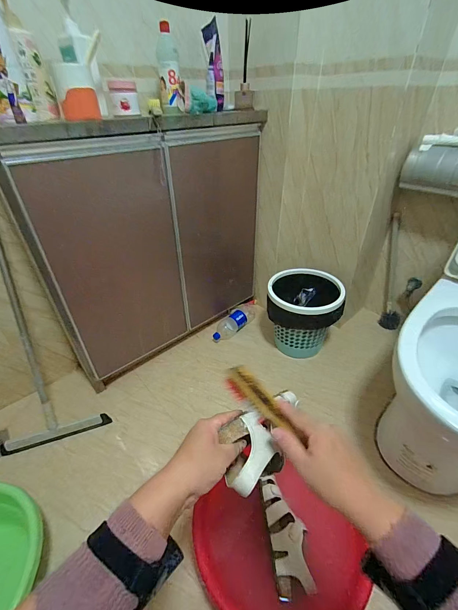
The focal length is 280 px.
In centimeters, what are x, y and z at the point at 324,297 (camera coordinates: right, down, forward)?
(36.7, -2.7, 108.3)

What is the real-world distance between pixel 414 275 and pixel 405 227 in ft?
0.648

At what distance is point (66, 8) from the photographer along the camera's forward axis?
1.989ft

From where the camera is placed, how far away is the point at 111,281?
876 millimetres

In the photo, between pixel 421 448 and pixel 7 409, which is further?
pixel 7 409

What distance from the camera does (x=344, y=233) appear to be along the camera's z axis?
1024 millimetres

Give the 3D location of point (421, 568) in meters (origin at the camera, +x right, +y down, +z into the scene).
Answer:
(0.163, 0.224, 0.239)

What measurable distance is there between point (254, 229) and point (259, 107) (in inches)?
15.90

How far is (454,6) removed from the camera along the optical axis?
0.730 metres

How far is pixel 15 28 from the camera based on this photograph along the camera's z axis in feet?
1.846

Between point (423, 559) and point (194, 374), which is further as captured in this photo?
point (194, 374)

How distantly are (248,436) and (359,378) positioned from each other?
0.780m

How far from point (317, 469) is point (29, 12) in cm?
103.9

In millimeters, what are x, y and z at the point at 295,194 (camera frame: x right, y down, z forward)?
(256, -424, 1076)

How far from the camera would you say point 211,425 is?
367 mm

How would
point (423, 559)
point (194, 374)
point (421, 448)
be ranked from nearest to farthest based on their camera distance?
point (423, 559)
point (421, 448)
point (194, 374)

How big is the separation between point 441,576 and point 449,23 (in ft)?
3.865

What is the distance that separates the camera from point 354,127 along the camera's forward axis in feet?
2.818

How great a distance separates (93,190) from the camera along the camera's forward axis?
70.6 cm

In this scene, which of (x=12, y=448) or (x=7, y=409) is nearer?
(x=12, y=448)

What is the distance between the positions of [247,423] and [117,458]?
2.118 feet

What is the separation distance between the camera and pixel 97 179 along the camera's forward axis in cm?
70.0

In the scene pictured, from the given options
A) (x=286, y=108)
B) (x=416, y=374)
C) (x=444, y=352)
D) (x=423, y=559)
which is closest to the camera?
(x=423, y=559)
